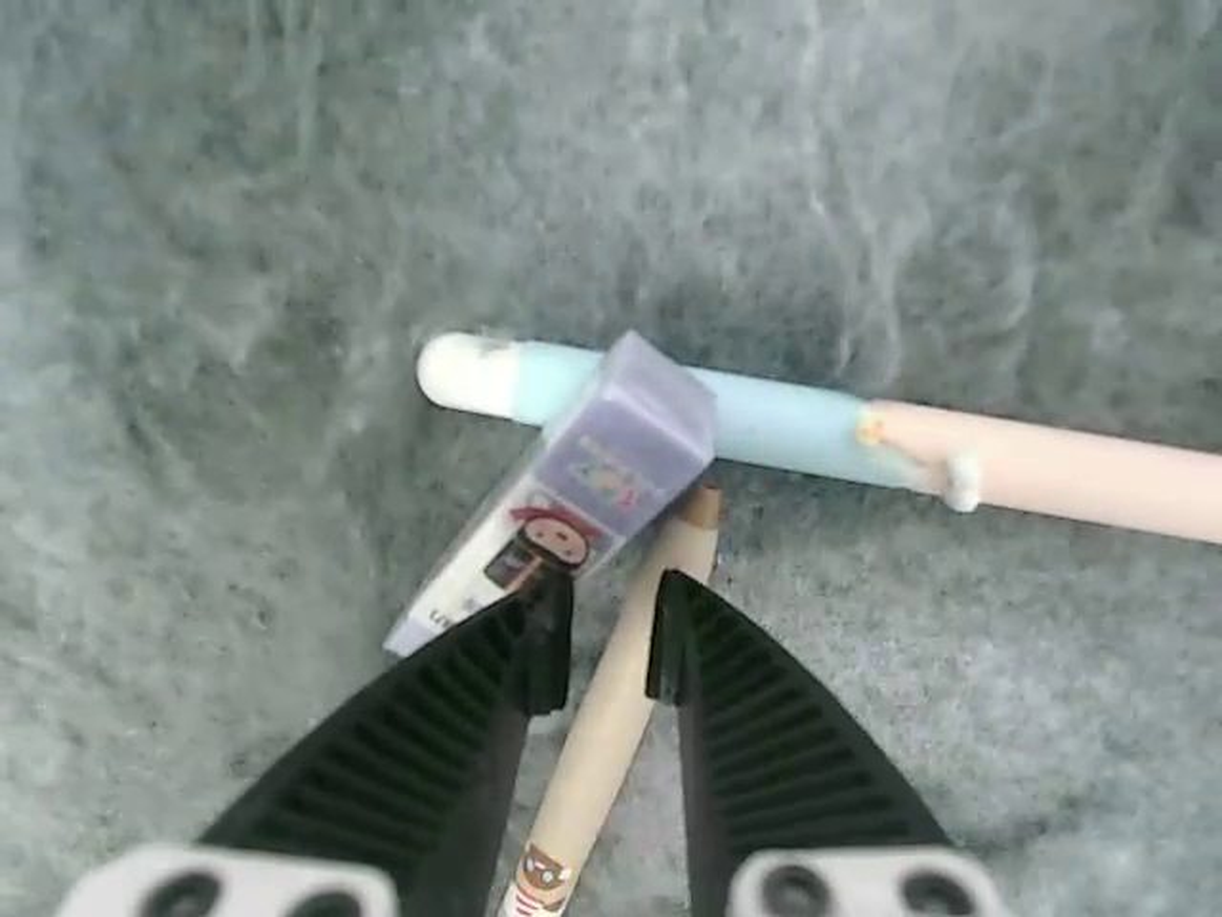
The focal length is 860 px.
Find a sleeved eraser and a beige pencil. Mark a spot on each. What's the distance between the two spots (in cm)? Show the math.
Sleeved eraser: pixel (575, 480), depth ≈ 12.5 cm
Beige pencil: pixel (621, 709), depth ≈ 14.4 cm
Offset in the image plane ≈ 3.9 cm
Depth offset = 14.4 - 12.5 = 1.9 cm
Straight-line distance = sqrt(offset in the image plane^2 + depth offset^2) = sqrt(3.9^2 + 1.9^2) = 4.3 cm
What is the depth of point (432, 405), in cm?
13.8
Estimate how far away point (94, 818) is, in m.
0.17
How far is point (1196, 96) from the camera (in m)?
0.12
